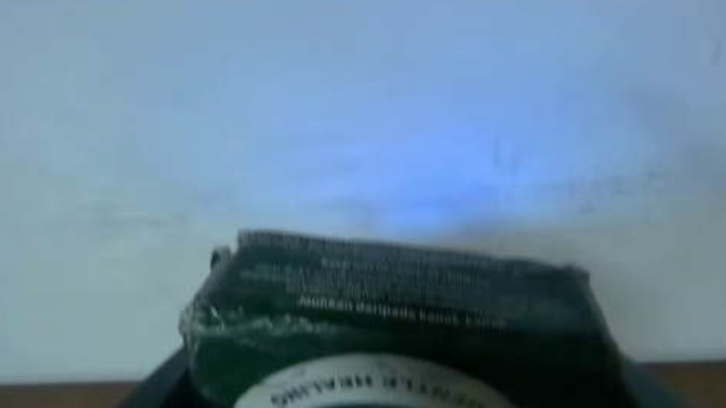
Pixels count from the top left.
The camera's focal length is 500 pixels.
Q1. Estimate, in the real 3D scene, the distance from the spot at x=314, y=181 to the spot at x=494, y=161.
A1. 8.4 cm.

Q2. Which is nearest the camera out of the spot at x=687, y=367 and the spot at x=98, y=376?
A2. The spot at x=687, y=367.

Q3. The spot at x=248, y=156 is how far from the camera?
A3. 22.8 cm.

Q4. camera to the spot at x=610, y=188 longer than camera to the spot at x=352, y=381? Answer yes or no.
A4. Yes.

